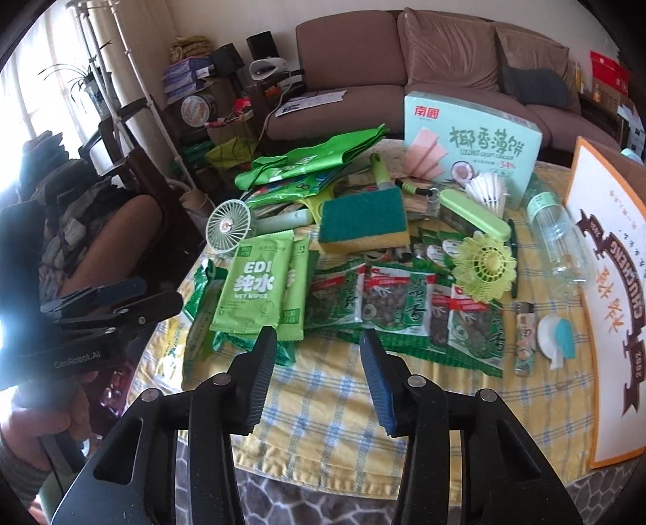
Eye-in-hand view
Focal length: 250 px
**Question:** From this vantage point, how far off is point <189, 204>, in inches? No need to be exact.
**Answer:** Around 40 inches.

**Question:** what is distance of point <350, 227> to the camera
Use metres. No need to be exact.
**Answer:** Around 0.27 metres.

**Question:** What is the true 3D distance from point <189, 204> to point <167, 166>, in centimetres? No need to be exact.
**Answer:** approx 56 centimetres

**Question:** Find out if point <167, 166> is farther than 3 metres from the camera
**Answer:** No

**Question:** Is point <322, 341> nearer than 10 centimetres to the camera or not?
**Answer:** No

